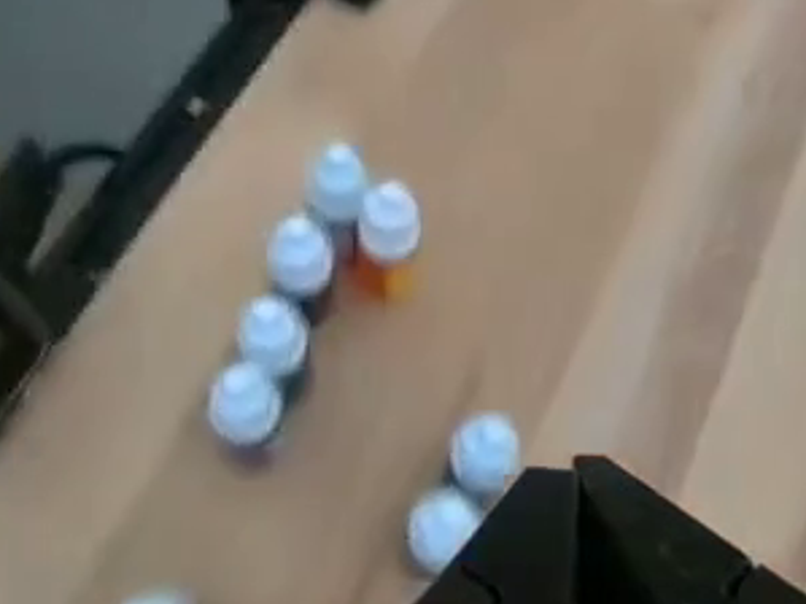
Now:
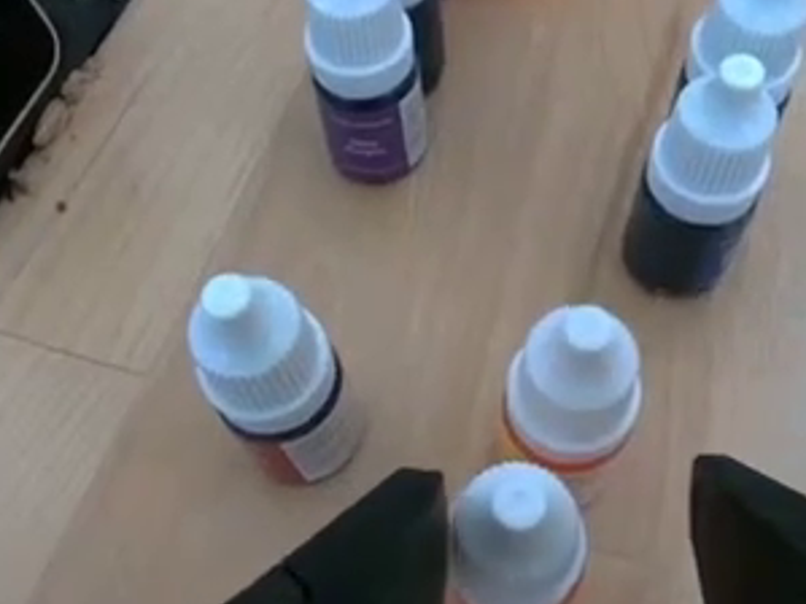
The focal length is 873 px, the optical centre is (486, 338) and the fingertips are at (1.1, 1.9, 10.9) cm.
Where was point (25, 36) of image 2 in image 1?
[25, 343]
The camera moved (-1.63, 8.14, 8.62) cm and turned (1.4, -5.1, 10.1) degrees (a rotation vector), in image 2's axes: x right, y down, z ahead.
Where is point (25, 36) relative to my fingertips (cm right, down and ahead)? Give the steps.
Match in image 1: (25, 343)
Lens distortion: small
Corrected for the turn = (25, 343) rotated by (-1.4, 5.1, -10.1) degrees = (129, 435)
Shift in y = 435 - 36 = 399 px
Pixels from centre = 435 - 338 = 97 px
Depth = (focal length * move down - pixels from centre * move ahead) / shift = (873 * 8.14 - 97 * 8.62) / 399 = (7106.22 - 836.14) / 399 = 6270.08 / 399 = 15.7 cm
Right of the camera = (x - centre x) * depth / focal length = (25 - 486) * 15.7 / 873 = -8.3 cm
Down from the camera = (y - centre y) * depth / focal length = (36 - 338) * 15.7 / 873 = -5.4 cm
Offset = (right, down, depth) - fingertips = (-8.3, -5.4, 15.7) - (1.1, 1.9, 10.9) = (-9.4, -7.3, 4.8) cm
Between the fingers? no
